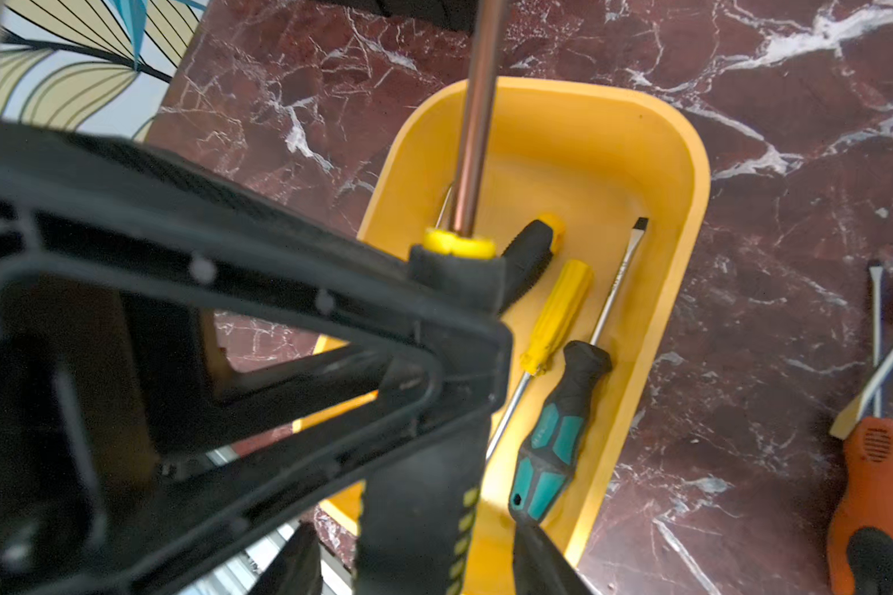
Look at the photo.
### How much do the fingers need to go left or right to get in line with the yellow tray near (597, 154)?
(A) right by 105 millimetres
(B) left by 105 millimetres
A

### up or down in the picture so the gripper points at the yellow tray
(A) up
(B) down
A

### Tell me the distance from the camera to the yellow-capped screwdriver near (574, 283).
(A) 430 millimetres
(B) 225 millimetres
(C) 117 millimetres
B

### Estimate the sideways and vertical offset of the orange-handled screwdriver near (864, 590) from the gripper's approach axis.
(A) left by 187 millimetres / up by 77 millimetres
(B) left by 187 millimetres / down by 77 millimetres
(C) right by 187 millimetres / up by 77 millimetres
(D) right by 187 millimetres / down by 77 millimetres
D

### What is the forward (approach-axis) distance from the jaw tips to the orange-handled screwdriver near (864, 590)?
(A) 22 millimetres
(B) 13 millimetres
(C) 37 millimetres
C

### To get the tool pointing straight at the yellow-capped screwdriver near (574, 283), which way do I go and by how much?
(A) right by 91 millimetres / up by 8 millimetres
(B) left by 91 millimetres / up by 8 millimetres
A

